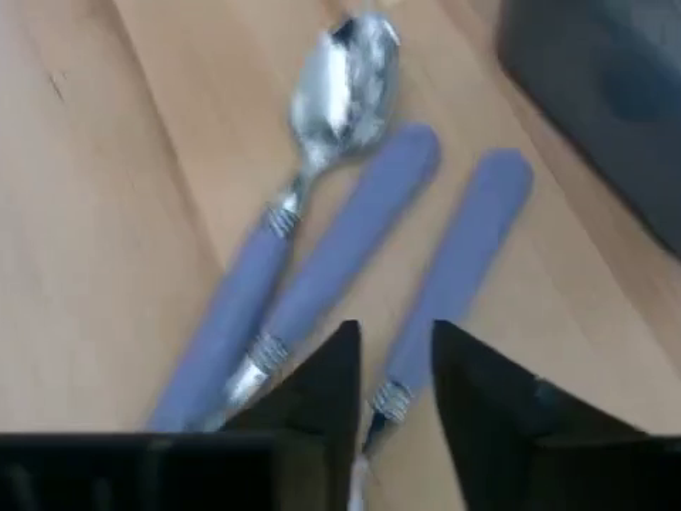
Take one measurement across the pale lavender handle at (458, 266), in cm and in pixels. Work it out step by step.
Physical size ≈ 8.7 cm
Opposite edges: (400, 384), (517, 150)
Size in pixels = √((517 - 400)² + (384 - 150)²) = 262 px
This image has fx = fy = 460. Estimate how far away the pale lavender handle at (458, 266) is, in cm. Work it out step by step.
Depth = focal length × physical size / size in pixels = 460 × 8.7 / 262 = 15.3 cm
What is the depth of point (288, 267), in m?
0.144
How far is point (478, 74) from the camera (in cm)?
16.6
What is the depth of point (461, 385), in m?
0.084
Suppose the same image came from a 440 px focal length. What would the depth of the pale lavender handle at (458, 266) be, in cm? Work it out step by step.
Depth = focal length × physical size / size in pixels = 440 × 8.7 / 262 = 14.6 cm
